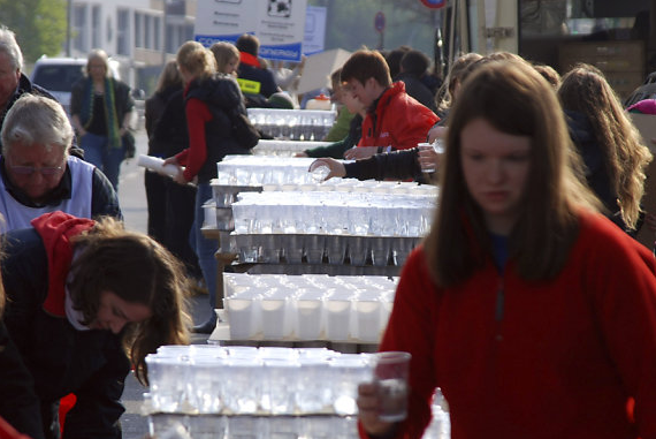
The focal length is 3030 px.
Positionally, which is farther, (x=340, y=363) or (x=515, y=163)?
(x=340, y=363)

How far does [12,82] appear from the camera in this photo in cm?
1488

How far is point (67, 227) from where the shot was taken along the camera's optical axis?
9.33m

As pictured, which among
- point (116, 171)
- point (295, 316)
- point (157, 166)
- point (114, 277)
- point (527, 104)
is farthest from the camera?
point (116, 171)

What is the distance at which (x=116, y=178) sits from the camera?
32.8 meters

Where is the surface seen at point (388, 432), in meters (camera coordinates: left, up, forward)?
(-0.13, -0.44, 6.28)

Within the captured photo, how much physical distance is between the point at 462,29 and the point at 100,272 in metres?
22.1

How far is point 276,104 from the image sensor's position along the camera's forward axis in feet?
122

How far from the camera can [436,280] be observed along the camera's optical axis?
6.06 m

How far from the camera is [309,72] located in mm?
49850

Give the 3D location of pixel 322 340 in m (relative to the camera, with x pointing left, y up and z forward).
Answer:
(0.02, -0.45, 11.21)

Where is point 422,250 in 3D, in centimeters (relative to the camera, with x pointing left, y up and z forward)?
(-19, -6, 620)

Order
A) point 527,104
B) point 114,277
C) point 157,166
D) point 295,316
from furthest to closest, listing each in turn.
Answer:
point 157,166, point 295,316, point 114,277, point 527,104

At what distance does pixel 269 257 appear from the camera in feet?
47.4

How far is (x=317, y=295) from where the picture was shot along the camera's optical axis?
450 inches

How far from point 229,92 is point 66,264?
13570 millimetres

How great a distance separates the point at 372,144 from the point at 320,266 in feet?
18.0

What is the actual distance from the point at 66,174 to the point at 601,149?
2.21 meters

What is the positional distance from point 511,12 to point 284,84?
2726 centimetres

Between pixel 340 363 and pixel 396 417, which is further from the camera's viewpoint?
pixel 340 363

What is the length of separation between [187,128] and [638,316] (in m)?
19.0

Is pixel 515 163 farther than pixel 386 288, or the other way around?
pixel 386 288

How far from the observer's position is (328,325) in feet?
36.7
